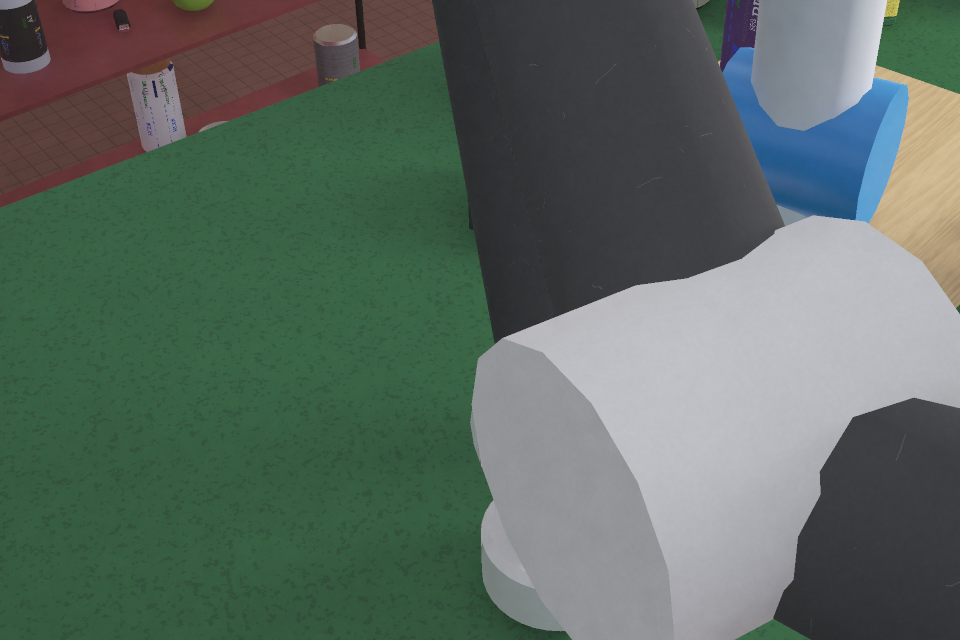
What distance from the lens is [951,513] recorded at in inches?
6.77

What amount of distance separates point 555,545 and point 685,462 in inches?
1.41

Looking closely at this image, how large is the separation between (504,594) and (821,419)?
0.43 metres

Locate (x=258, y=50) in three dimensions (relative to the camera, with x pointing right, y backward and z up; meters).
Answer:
(-0.471, -2.843, 0.573)

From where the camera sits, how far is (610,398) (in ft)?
0.56

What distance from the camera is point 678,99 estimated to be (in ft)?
0.71

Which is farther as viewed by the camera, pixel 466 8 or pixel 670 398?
pixel 466 8

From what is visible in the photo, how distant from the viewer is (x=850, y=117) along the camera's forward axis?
21.60 inches

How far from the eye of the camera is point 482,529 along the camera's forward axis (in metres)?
0.60

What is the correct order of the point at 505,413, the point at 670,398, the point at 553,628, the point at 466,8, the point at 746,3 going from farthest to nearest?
the point at 746,3 > the point at 553,628 > the point at 466,8 > the point at 505,413 > the point at 670,398

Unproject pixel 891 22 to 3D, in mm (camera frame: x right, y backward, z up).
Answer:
(314, -1020, 227)

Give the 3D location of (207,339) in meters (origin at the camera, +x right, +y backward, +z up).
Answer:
(-0.154, -0.753, -0.011)

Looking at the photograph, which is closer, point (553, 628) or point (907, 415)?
point (907, 415)

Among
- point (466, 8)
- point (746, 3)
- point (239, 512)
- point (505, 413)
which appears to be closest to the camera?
point (505, 413)

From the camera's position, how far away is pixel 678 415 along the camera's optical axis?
172 millimetres

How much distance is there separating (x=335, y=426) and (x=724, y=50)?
38.2 cm

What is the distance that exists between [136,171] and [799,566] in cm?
77.0

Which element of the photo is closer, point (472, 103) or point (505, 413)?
point (505, 413)

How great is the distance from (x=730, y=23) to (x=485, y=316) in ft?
0.88

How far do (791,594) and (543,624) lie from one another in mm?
418

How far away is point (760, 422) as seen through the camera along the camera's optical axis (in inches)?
6.86

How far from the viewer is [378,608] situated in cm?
60.6

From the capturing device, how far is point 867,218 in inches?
23.06
